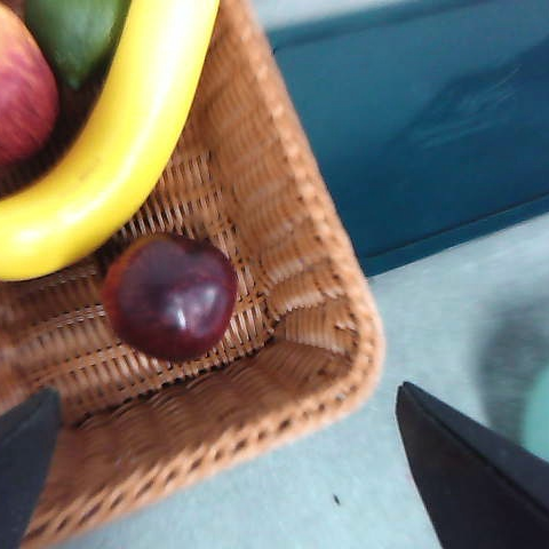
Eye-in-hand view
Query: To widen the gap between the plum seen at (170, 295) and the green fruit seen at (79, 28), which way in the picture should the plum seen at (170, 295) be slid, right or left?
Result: right
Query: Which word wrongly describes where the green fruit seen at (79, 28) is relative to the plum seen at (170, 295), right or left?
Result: right
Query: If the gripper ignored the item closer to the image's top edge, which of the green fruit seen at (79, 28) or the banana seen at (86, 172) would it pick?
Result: the banana
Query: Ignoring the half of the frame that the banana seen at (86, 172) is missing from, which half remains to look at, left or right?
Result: left
